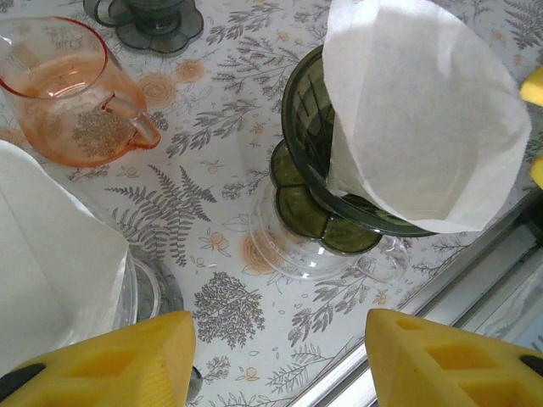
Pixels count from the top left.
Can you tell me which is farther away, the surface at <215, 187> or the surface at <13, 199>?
The surface at <215, 187>
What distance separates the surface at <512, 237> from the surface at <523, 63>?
25.3 cm
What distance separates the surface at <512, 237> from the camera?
34.6 cm
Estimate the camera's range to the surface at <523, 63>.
43.5 cm
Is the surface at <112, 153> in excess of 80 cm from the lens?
No
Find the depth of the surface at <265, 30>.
38.1 cm
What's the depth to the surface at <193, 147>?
32.0 cm
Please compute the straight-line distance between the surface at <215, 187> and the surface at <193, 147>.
4.6 cm
